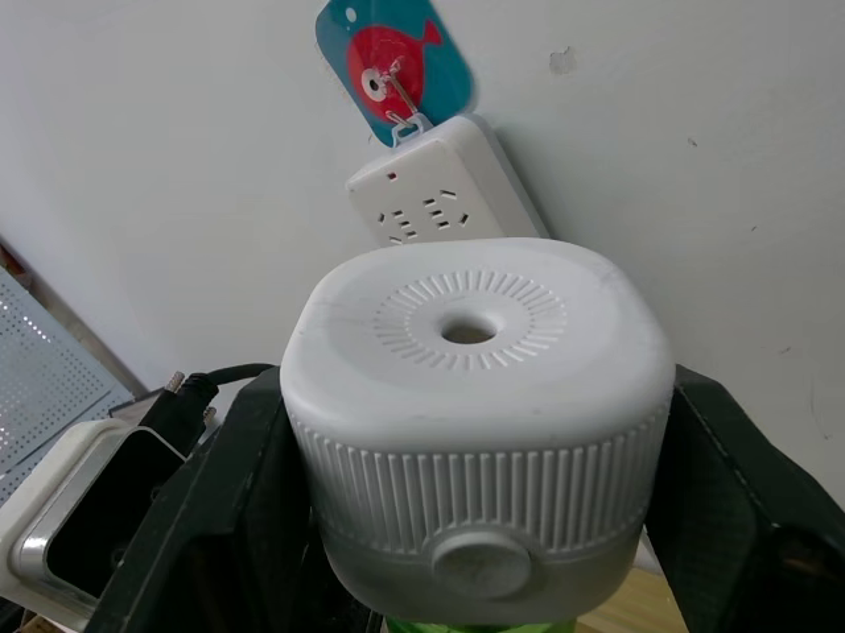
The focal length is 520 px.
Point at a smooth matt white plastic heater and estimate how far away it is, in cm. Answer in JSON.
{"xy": [477, 388], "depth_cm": 6.4}
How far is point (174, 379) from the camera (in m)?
0.17
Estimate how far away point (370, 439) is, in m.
0.06
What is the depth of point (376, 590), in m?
0.07
